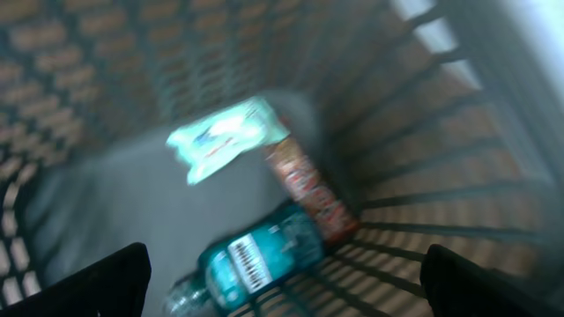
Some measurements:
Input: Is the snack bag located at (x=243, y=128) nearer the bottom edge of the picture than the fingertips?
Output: no
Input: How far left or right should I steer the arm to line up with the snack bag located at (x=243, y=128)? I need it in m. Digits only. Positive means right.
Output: -0.050
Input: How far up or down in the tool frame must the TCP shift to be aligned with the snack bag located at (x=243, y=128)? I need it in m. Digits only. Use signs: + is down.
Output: 0.048
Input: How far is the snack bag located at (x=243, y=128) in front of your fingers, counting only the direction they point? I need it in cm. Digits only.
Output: 26.0
